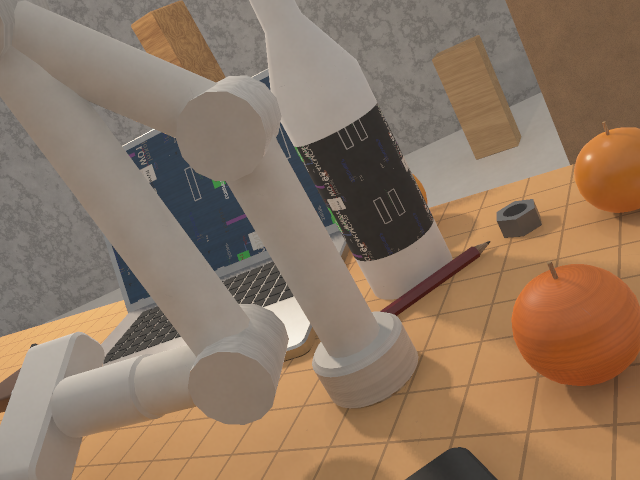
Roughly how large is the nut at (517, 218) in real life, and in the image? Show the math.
True size ≈ 3.2 cm
Edge pixels: (500, 227), (537, 209)
Apparent size = √((537 - 500)² + (227 - 209)²) = 41 px
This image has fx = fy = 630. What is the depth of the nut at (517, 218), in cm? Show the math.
Depth = focal length × true size / apparent size = 630 × 3.2 / 41 = 49.2 cm
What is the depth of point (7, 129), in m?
3.934
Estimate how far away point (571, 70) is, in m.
1.666
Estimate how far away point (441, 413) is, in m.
0.378
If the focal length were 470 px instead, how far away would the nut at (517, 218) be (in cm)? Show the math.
Depth = focal length × true size / apparent size = 470 × 3.2 / 41 = 36.7 cm
